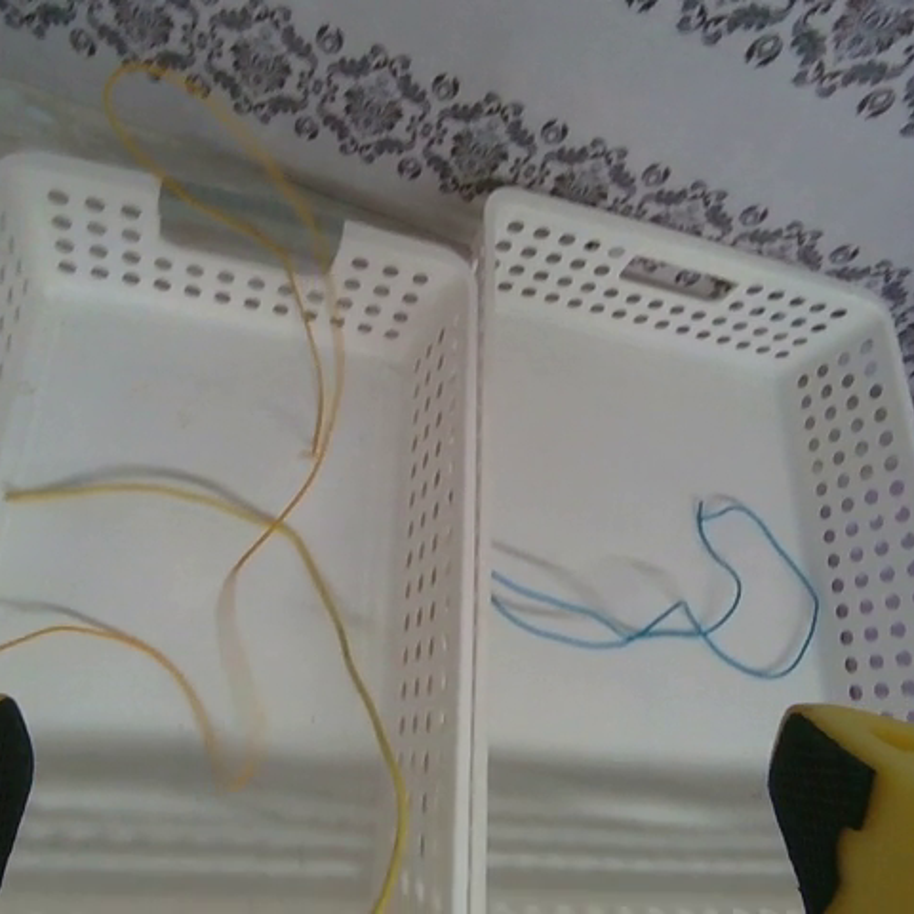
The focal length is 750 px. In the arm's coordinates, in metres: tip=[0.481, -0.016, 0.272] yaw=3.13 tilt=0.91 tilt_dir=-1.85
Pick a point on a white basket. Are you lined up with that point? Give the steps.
White basket: pixel (94, 343)
Spot straight below the gripper: (201, 773)
Gap right in the image ~ -0.073 m
Gap up in the image ~ 0.192 m
Image right, in the arm's axes = (cos(yaw), sin(yaw)) = (cos(3.13), sin(3.13)) = (-1.000, 0.012)
Image up, in the arm's axes = (-sin(yaw), cos(yaw)) = (-0.012, -1.000)
Move = gap right * image right + gap up * image up = -0.073 * (-1.000, 0.012) + 0.192 * (-0.012, -1.000) = (0.071, -0.193) m
Goal = tip + move = (0.481, -0.016) + (0.071, -0.193) = (0.552, -0.209) m
Length of the move = sqrt(0.071**2 + (-0.193)**2) = 0.206 m
Lined up (within 0.02 m)? 0.206 >= 0.02, so no
